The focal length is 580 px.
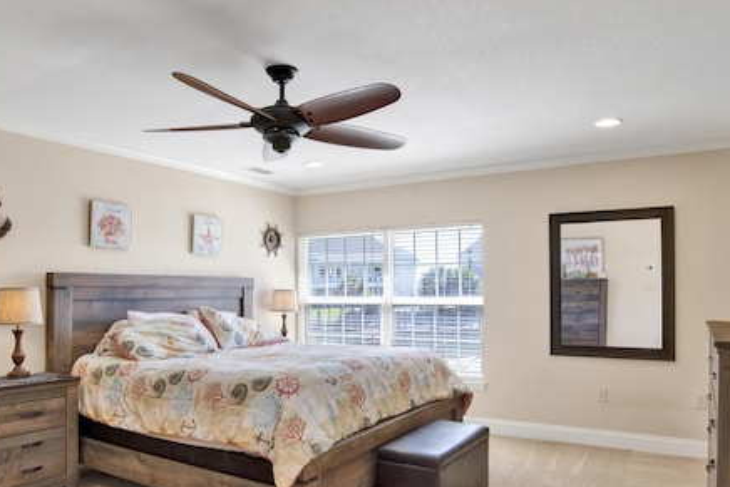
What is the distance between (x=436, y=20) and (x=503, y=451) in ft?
11.2

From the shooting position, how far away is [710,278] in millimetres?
4446

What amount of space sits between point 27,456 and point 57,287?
1182mm

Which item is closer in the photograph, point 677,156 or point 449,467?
point 449,467

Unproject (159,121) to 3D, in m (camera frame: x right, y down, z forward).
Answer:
(-1.37, -0.81, 3.89)

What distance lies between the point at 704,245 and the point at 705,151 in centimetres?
72

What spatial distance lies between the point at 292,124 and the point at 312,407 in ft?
4.53

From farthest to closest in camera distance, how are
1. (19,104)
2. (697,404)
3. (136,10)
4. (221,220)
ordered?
(221,220)
(697,404)
(19,104)
(136,10)

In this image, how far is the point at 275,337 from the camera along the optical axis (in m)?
5.10

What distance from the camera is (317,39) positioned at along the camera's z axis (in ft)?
8.75

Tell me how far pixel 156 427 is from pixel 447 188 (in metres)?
3.47

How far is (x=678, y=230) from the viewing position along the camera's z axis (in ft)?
15.0

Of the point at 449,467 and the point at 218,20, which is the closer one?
the point at 218,20

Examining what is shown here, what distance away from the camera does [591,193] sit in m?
4.92

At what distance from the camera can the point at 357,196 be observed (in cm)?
613

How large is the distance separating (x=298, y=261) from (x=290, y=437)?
3.87 metres

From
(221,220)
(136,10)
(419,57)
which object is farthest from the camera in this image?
(221,220)

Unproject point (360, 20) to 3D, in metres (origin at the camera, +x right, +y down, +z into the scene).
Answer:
(-0.02, -0.93, 2.50)

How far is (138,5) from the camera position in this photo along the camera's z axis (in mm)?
2352

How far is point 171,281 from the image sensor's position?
4.82m

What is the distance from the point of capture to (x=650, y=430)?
14.9ft

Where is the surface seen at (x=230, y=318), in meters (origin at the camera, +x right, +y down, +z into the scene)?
(-1.15, 0.65, 4.87)

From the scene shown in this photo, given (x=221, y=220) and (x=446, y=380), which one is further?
(x=221, y=220)
